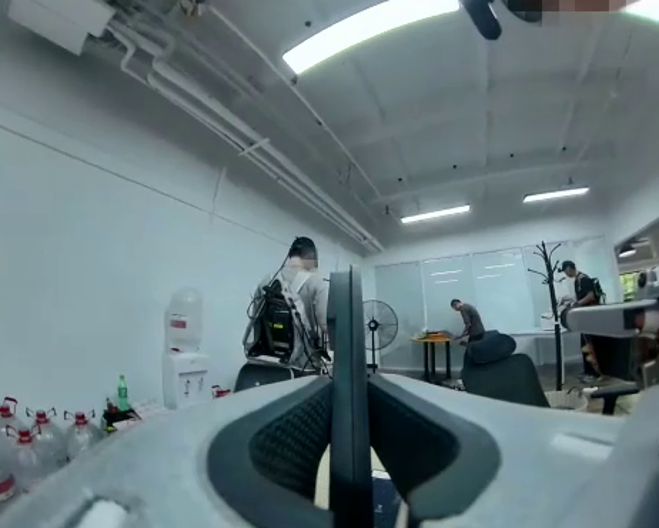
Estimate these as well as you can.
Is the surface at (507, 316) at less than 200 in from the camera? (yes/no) yes
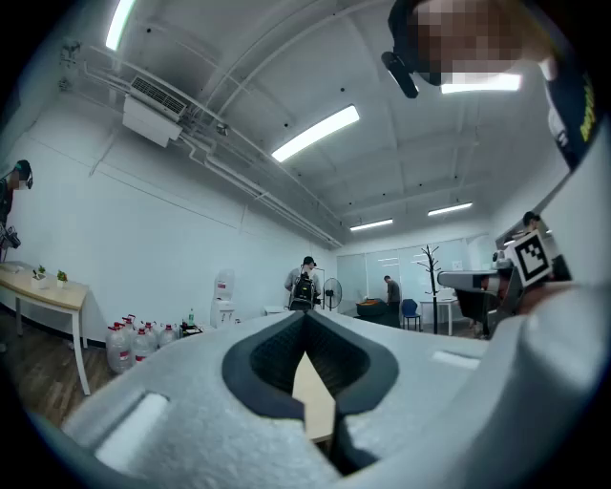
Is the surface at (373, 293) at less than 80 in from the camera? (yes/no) no
